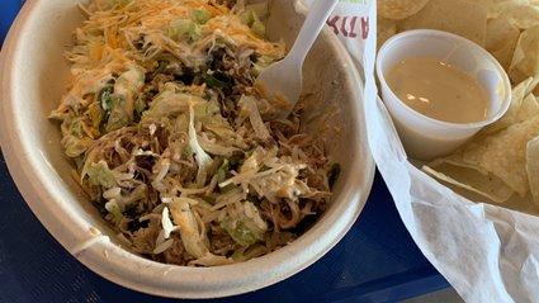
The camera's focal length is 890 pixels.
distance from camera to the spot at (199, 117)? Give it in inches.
17.0

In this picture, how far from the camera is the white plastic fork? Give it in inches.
17.8

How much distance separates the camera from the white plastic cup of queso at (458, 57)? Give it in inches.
20.8

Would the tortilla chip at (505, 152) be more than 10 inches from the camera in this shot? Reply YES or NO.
YES

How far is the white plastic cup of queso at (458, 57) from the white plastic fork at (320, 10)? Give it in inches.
4.4

